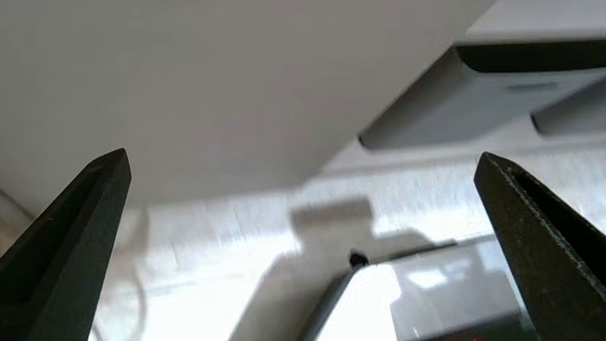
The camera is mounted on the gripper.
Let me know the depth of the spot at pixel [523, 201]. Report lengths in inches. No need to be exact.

Approximately 4 in.

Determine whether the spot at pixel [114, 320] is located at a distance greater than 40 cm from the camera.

Yes.

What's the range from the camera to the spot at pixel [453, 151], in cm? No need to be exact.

86 cm or so.

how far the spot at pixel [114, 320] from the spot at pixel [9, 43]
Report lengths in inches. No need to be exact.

Estimated: 22 in.

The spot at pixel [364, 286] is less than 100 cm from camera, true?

Yes.

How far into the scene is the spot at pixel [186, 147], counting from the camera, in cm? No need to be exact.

Roughly 48 cm.

